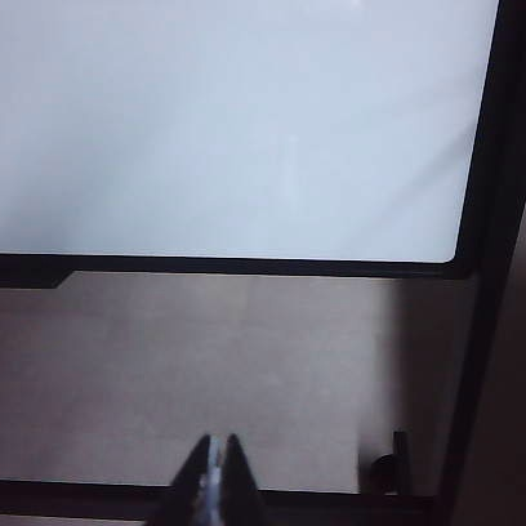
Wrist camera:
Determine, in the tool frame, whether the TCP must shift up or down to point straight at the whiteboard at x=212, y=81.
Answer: Down.
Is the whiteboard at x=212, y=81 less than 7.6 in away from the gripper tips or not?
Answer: Nope.
